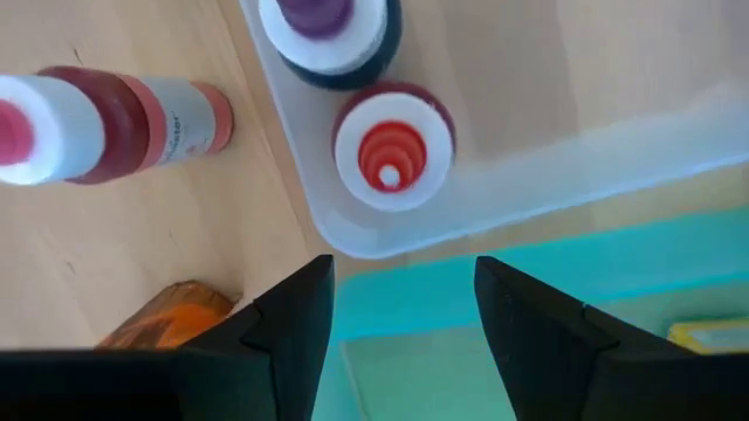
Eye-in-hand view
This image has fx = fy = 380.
Operator: Suppose the frame gets spun around a half turn. Would the small red-capped bottle seen at <97, 124> then be to the right or left of the purple-capped bottle seen at <334, 36>?
Robot: right
Operator: Suppose a light puff of air blows the purple-capped bottle seen at <334, 36> slightly toward the camera's left. Do the purple-capped bottle seen at <334, 36> and the small red-capped bottle seen at <97, 124> end up further apart or closer together?
Robot: closer together
